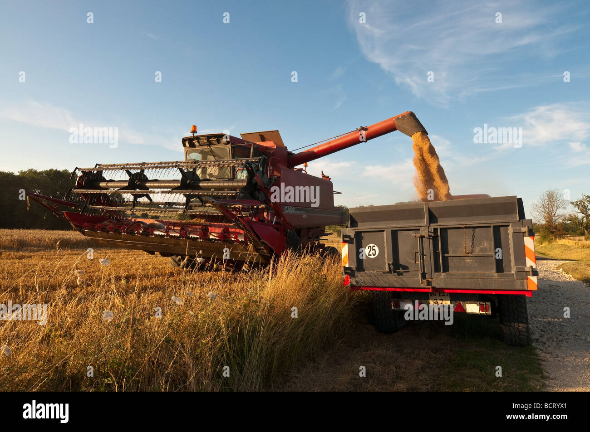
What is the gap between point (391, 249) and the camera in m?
4.43

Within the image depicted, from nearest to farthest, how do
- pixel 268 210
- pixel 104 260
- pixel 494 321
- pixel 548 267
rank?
pixel 104 260 → pixel 494 321 → pixel 268 210 → pixel 548 267

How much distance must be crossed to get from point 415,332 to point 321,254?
4.00 m

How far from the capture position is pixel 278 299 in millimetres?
4152

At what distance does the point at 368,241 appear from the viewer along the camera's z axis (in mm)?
4645

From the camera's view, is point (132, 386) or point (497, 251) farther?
point (497, 251)

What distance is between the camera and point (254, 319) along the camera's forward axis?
3596 mm

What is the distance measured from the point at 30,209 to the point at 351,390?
37546 millimetres

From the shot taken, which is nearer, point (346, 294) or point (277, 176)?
point (346, 294)

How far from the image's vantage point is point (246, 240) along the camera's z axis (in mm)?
6297

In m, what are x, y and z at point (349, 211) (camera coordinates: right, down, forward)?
(0.75, -0.07, 4.80)

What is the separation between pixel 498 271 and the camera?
12.8 feet

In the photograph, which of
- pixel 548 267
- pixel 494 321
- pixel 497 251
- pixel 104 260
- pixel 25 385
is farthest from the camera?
pixel 548 267

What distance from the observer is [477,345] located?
4.25 metres

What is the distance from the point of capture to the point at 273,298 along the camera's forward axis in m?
4.11

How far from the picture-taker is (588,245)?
21.5 meters

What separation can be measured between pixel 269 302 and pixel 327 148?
6.76 metres

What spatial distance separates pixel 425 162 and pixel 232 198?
4410 mm

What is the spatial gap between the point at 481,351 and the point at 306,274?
7.59 ft

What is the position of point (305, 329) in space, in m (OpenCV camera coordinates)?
(0.12, 1.33, 4.11)

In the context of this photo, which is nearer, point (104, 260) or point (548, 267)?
point (104, 260)

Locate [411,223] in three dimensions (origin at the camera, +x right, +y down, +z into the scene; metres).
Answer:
(1.44, 0.09, 4.35)

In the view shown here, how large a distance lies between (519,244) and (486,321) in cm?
181
